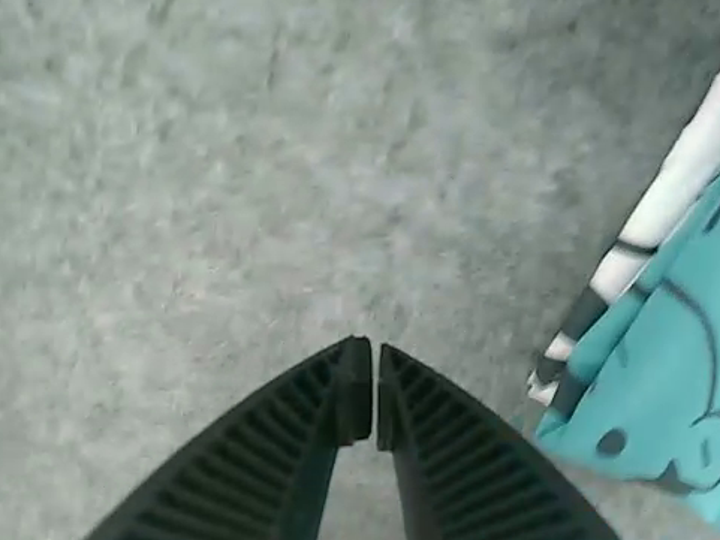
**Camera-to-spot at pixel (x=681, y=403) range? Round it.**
Looks like 0.20 metres.

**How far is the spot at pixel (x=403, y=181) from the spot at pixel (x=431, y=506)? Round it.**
Best guess: 0.14 metres.

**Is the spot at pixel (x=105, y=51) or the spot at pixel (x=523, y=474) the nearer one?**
It looks like the spot at pixel (x=523, y=474) is nearer.

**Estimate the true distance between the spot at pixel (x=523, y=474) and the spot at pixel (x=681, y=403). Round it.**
Just about 0.13 metres.

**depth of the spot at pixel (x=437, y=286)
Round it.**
About 0.23 metres.

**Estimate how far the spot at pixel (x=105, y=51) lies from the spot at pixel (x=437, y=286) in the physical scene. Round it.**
They're about 0.13 metres apart.

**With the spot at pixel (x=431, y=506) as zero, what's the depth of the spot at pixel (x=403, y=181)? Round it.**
About 0.12 metres further away.

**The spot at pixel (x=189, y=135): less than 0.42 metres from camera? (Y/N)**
Y

